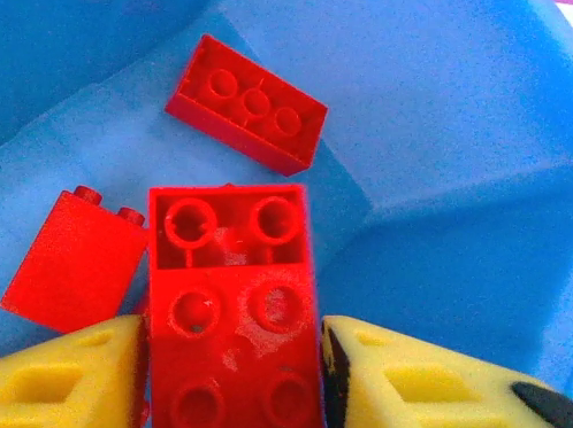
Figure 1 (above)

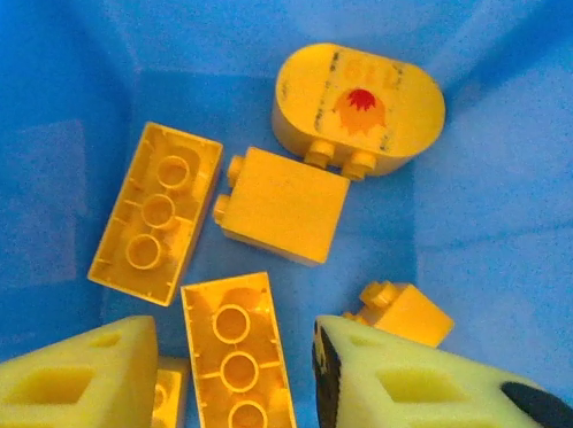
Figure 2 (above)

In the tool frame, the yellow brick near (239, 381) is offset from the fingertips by zero centimetres right, six centimetres down and four centimetres forward.
